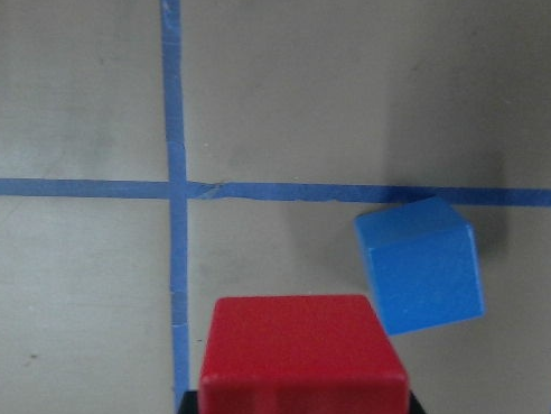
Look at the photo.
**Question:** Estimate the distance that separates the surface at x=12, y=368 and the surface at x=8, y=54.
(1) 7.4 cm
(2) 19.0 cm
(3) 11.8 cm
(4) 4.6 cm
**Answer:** (2)

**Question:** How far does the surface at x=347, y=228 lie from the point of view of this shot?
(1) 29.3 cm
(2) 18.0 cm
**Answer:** (1)

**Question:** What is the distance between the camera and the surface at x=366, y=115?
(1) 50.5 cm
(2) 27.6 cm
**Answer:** (2)

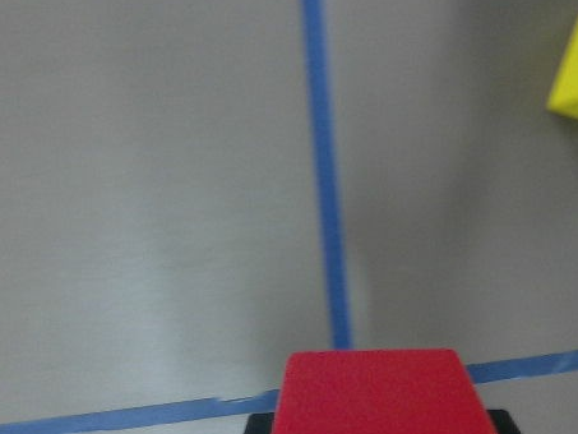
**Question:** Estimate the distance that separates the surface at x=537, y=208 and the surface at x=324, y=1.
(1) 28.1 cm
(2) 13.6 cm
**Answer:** (2)

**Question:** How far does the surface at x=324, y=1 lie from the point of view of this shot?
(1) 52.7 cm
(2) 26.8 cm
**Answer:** (2)

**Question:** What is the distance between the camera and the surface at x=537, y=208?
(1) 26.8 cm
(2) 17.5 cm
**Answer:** (1)

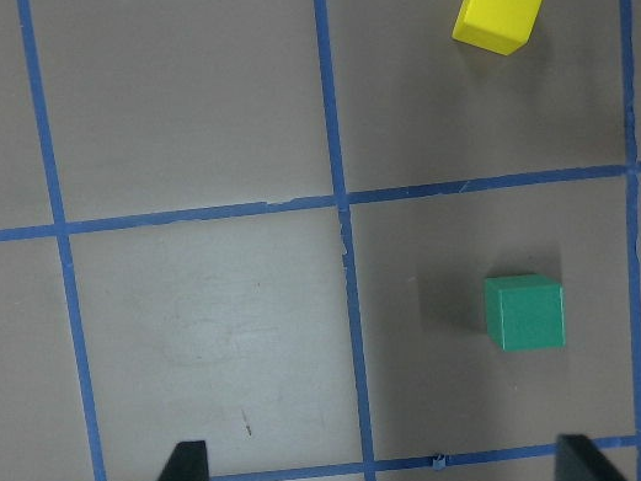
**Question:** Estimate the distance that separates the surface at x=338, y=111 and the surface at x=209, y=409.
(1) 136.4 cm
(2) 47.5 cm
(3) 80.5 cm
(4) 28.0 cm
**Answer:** (4)

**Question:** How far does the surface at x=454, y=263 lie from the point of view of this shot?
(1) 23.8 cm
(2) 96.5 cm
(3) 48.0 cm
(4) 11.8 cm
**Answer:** (3)

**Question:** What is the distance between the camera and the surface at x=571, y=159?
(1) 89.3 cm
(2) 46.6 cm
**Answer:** (2)

